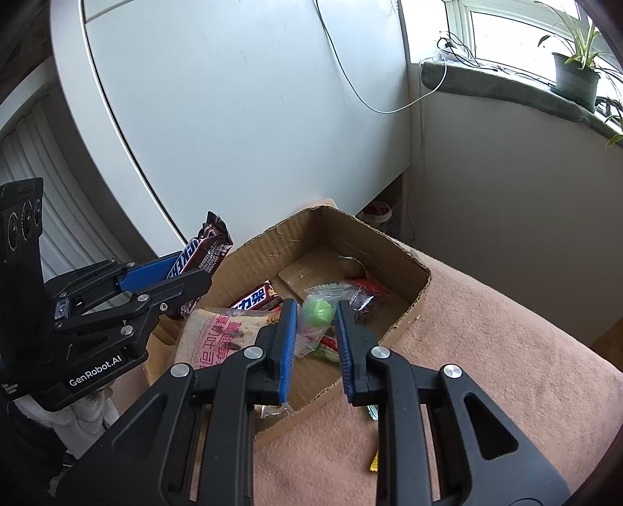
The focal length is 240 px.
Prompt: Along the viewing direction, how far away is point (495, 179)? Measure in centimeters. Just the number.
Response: 46.6

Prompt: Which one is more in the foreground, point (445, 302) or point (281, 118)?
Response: point (445, 302)

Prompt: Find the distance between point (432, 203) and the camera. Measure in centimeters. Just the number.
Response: 68.2

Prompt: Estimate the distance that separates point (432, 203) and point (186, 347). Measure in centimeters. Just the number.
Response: 73.8

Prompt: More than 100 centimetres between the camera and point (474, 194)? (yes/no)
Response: no

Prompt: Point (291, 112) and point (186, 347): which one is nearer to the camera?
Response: point (186, 347)

